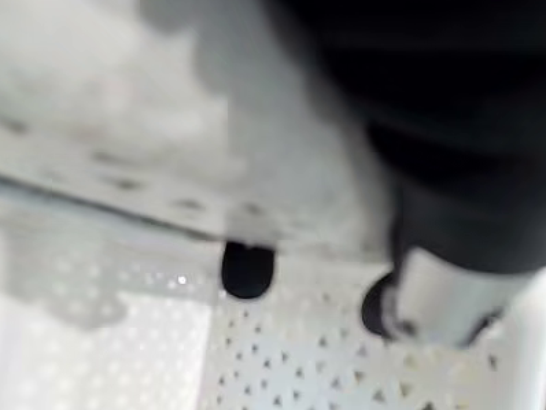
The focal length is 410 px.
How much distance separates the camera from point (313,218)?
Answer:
7.6 cm
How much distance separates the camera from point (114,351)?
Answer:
19.4 cm
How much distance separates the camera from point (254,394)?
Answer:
20.4 cm
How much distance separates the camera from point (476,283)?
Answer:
6.5 cm
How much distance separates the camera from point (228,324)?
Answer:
23.1 cm
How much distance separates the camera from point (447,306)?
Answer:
7.2 cm
